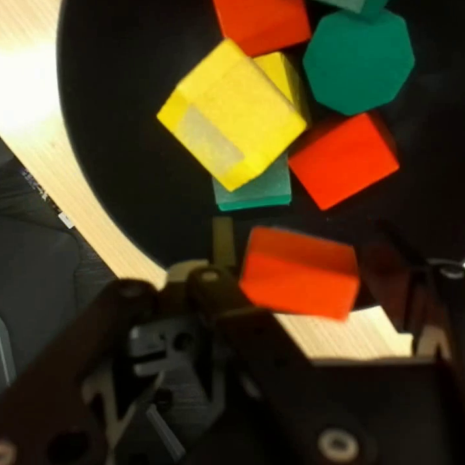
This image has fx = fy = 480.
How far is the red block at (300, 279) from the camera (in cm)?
16.2
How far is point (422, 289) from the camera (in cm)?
12.5
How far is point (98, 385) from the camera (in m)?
0.09
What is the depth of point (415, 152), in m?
0.21
